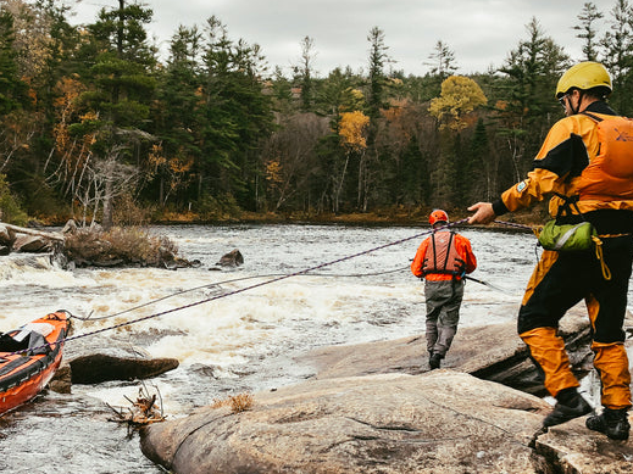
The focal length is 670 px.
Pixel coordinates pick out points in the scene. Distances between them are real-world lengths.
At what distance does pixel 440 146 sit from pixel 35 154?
1767 inches

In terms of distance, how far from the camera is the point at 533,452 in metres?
4.71

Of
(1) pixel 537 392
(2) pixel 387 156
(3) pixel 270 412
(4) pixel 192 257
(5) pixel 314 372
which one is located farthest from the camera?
(2) pixel 387 156

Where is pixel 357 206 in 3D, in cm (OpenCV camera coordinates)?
(422, -318, 7402)

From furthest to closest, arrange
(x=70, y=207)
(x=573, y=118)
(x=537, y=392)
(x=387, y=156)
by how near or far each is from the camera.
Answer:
(x=387, y=156) > (x=70, y=207) > (x=537, y=392) > (x=573, y=118)

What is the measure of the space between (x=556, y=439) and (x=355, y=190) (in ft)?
233

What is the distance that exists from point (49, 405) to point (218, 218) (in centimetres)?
5239

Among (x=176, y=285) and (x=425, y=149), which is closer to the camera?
(x=176, y=285)

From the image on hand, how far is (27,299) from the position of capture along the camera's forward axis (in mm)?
16719

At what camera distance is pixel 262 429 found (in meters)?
5.44

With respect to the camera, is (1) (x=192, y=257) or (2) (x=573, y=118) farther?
(1) (x=192, y=257)

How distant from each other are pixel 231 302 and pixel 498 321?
632cm

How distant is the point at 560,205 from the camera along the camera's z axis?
4609mm

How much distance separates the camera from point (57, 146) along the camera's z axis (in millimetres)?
50169

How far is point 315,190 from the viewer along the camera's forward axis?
74.6m

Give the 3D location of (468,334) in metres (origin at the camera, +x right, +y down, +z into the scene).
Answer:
(2.32, 1.53, 10.76)

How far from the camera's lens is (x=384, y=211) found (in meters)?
72.5

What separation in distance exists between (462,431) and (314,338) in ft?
30.3

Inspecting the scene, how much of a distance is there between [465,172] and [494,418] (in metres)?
70.5

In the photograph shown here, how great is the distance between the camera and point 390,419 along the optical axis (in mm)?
5292

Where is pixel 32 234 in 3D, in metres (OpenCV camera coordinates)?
(-11.29, -0.11, 25.68)

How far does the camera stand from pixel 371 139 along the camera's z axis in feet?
252
